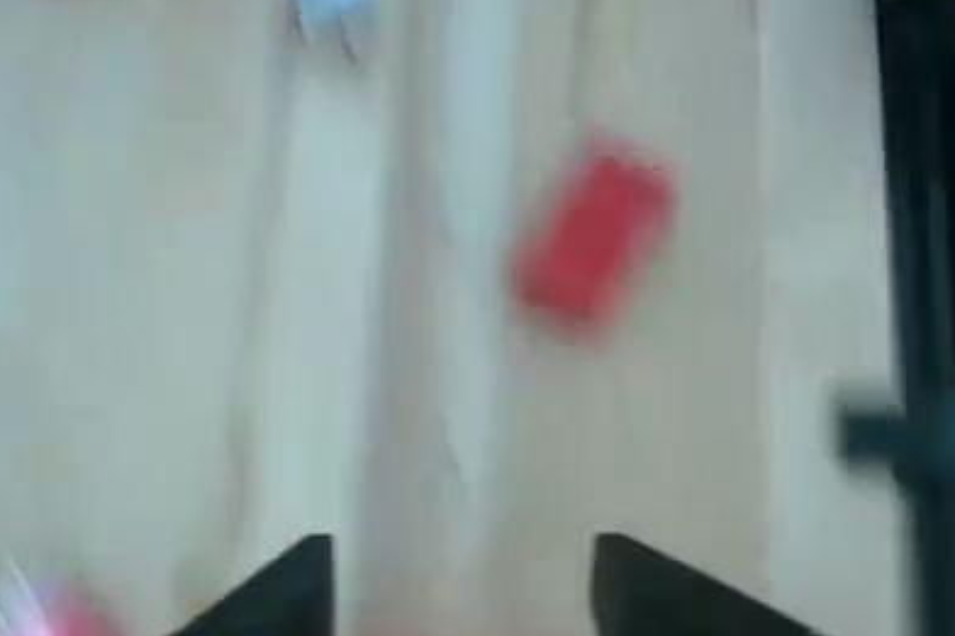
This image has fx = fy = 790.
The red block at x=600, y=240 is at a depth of twenty-seven centimetres.
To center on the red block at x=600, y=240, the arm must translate right.
